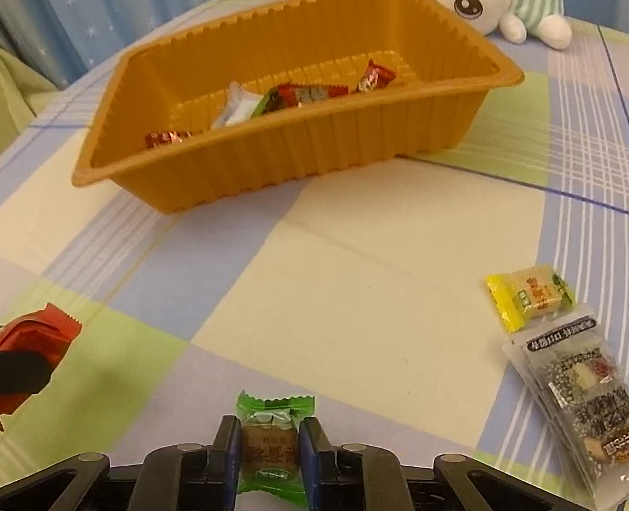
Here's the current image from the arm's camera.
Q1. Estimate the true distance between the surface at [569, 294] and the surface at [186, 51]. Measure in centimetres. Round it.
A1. Just about 36 cm.

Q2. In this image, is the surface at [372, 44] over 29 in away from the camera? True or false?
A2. False

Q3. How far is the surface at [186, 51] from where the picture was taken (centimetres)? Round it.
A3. 37 cm from the camera.

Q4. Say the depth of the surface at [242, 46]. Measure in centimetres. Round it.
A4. 38 cm, roughly.

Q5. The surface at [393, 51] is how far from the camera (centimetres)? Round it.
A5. I'd estimate 39 cm.

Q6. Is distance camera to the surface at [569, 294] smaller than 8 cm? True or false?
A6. False

